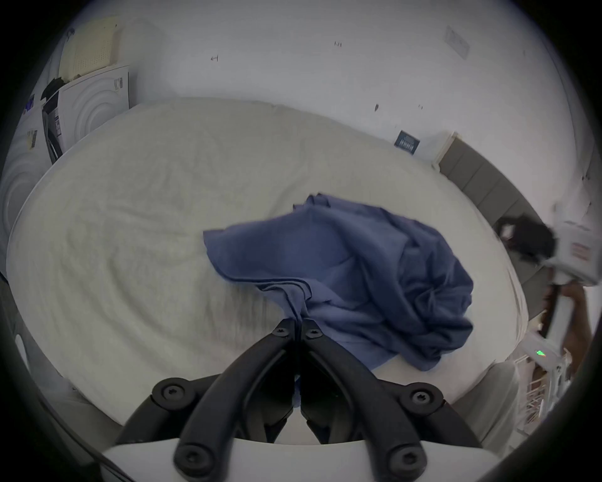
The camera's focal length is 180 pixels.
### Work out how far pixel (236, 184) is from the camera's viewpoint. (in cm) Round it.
Approximately 26 cm

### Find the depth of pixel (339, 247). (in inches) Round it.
Approximately 8 in

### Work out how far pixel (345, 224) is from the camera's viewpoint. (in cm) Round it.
Approximately 20 cm

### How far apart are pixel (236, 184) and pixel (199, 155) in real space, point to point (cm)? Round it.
Approximately 13 cm

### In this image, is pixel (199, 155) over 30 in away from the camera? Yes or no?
No

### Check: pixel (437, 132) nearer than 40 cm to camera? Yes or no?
No

